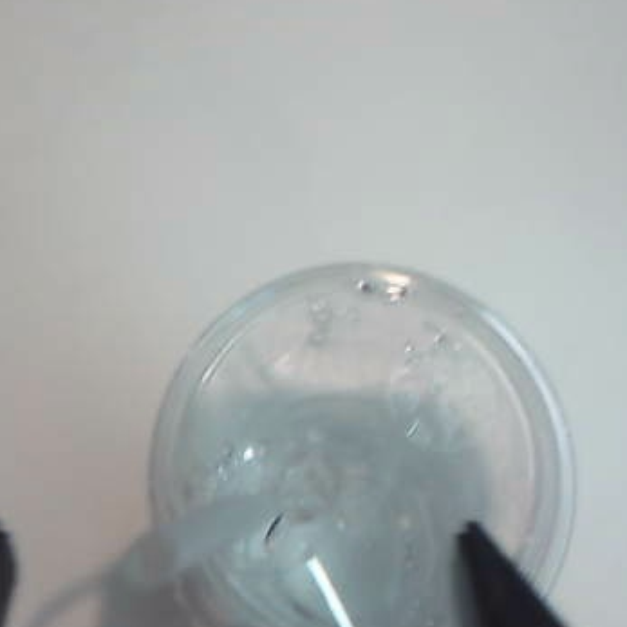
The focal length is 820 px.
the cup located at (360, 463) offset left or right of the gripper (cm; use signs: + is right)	+1.8
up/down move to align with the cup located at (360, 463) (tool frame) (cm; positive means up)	-5.4
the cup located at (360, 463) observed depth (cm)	17.8
